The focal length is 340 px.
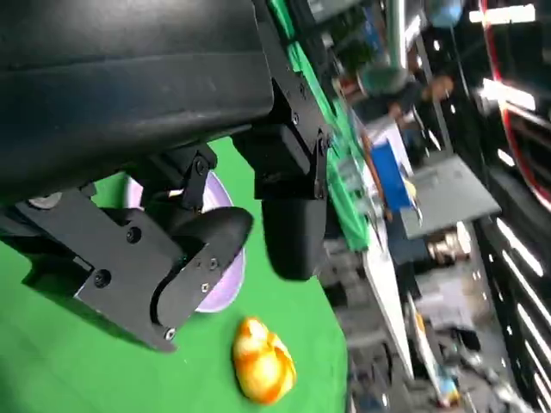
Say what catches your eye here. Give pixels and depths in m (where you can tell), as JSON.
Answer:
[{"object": "roll", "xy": [263, 359], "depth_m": 0.398}, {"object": "plate", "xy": [229, 270]}]

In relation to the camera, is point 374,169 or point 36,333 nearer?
point 36,333

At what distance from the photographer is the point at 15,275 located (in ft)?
0.725

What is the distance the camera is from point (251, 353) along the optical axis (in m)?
0.397

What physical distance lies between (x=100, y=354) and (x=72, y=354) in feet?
0.074

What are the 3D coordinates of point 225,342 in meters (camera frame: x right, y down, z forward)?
(-0.064, 0.160, 0.401)

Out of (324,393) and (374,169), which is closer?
(324,393)

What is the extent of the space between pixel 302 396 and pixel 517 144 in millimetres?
4950

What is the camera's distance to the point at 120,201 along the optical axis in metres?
0.326

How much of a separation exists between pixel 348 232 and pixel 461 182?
74.9cm

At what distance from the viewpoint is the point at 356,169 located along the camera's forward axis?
1120 millimetres

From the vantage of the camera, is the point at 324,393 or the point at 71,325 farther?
the point at 324,393

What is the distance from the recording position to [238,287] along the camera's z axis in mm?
428

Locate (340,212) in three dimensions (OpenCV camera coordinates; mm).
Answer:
(198, 17, 1119)

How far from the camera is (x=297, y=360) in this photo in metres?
0.554

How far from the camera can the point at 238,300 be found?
455 mm

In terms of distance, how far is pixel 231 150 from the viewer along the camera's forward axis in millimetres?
602

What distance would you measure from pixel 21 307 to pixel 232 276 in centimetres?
24.4
